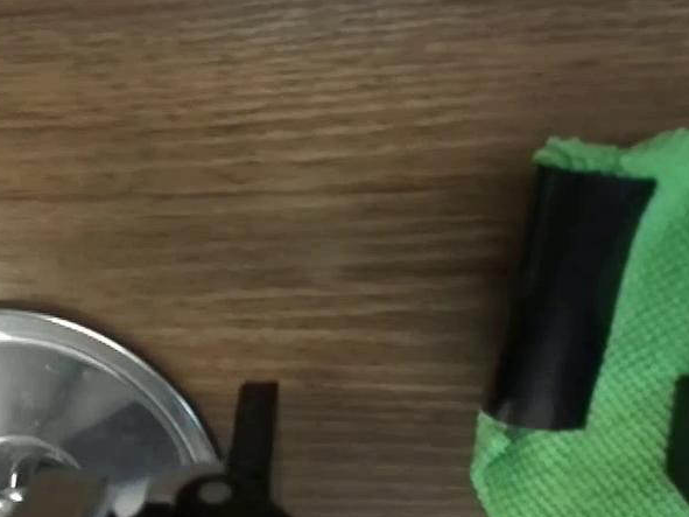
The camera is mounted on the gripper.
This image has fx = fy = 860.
The real-world distance between the black strip seen at (x=568, y=298) and the stainless-steel pot lid seen at (x=7, y=407) is approximately 139 mm.
At full length, the black strip seen at (x=568, y=298) measures close to 54 mm.
To fit around the black strip seen at (x=568, y=298), the fingers should spread 20 mm.
As far as I can tell, the stainless-steel pot lid seen at (x=7, y=407) is 215 mm from the camera.
